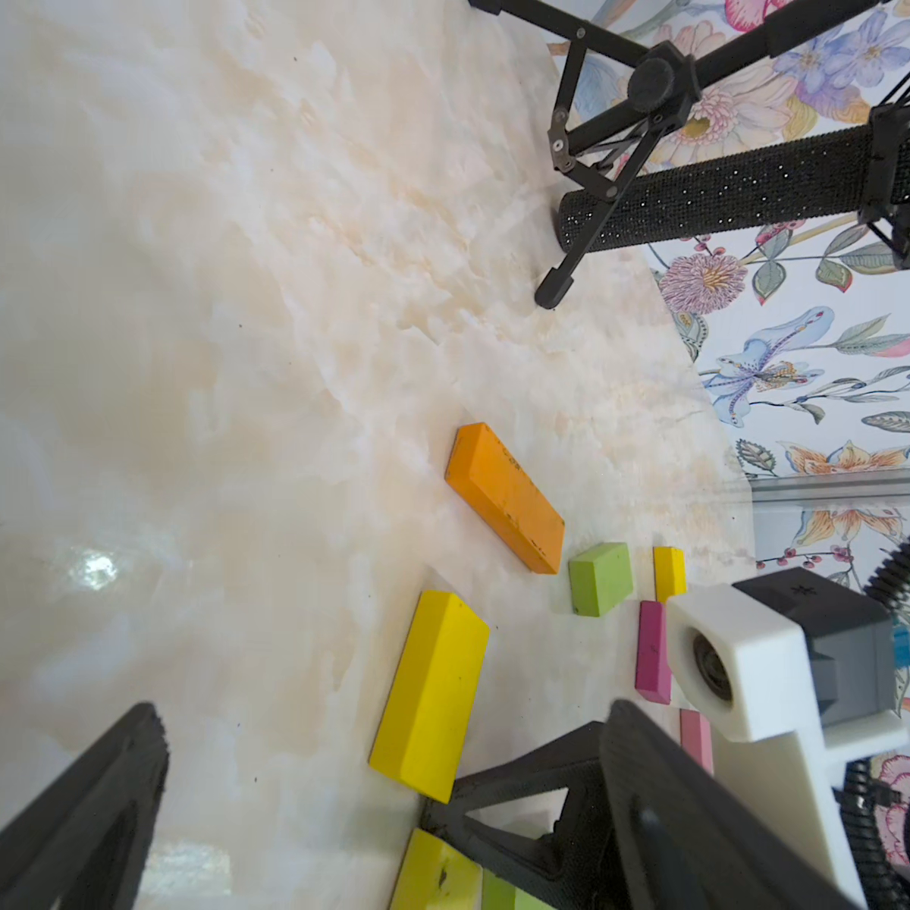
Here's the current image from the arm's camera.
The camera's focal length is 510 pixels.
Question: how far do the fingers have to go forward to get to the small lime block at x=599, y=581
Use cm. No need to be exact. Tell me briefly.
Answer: 16 cm or so.

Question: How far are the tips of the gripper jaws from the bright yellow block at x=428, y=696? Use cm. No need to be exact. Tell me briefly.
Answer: 9 cm from the fingertips.

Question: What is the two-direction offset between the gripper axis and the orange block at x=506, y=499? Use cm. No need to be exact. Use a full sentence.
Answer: The gripper should go 5 cm to the right and 4 cm down.

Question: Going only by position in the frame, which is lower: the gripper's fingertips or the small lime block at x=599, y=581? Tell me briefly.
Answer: The gripper's fingertips are lower in the frame.

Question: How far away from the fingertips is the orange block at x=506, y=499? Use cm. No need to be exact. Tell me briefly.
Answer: Something like 15 cm.

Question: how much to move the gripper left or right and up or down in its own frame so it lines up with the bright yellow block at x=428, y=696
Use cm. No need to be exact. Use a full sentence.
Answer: Move the gripper 1 cm to the right and 6 cm down.

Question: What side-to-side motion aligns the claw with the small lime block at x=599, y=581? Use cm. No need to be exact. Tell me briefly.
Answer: 12 cm to the right, more or less.

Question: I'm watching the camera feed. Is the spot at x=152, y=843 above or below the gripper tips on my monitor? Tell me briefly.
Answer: In the image, the spot at x=152, y=843 is below the gripper tips.

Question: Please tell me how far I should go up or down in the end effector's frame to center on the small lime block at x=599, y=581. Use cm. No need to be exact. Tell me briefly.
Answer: The gripper should go 11 cm down.

